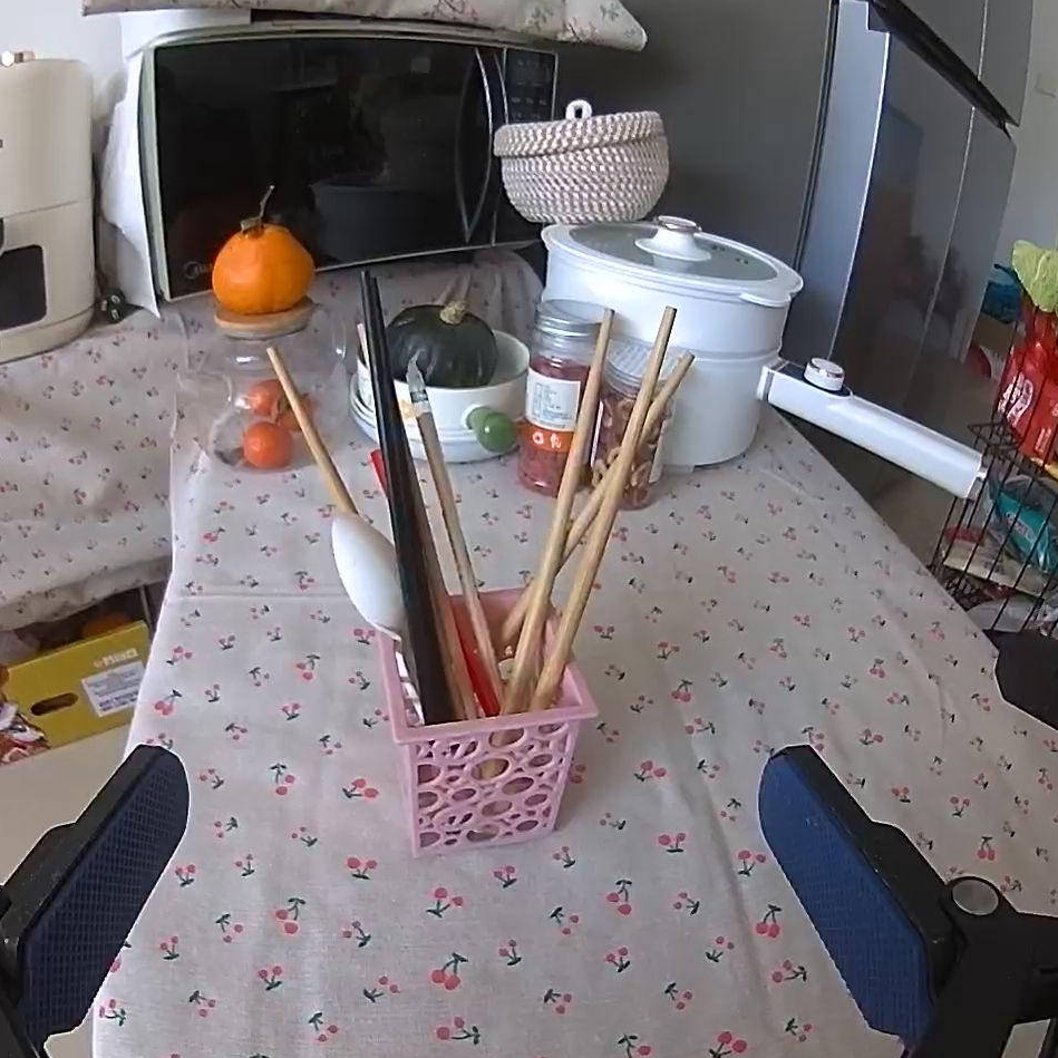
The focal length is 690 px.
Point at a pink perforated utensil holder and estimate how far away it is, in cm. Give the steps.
Pixel: (483, 780)
Edge pixels: (399, 748), (586, 723)
Apparent span = √((586 - 399)² + (748 - 723)²) = 189 px
True span ≈ 7.3 cm
Distance from the camera = focal length · true span / apparent span = 690 · 7.3 / 189 = 26.7 cm
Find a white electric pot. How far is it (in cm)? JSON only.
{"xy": [730, 293], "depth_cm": 46.4}
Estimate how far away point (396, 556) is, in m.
0.27
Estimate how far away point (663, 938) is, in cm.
26.6
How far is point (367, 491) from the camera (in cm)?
53.4
